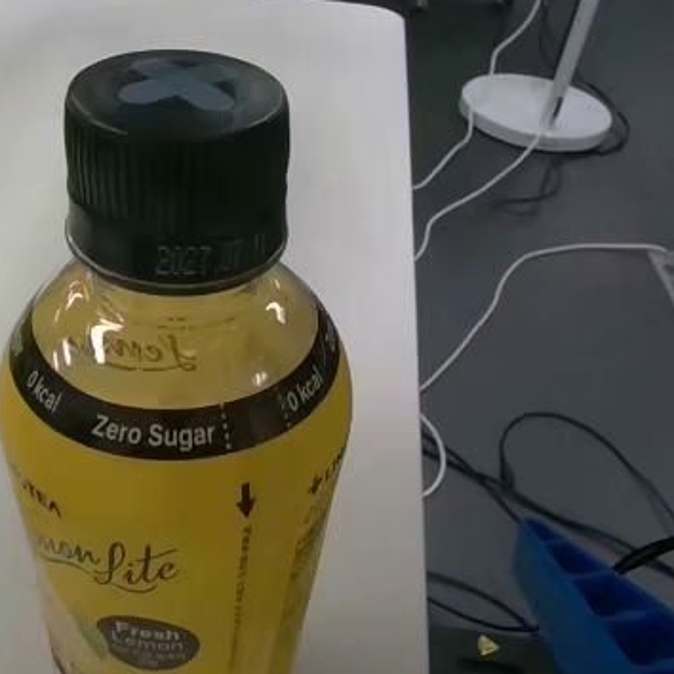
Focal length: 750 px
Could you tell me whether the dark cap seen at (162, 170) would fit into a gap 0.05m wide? Yep
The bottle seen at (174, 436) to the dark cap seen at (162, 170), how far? About 3.8cm
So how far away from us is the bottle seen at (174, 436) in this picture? About 10.7cm
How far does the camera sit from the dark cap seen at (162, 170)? About 9.1cm
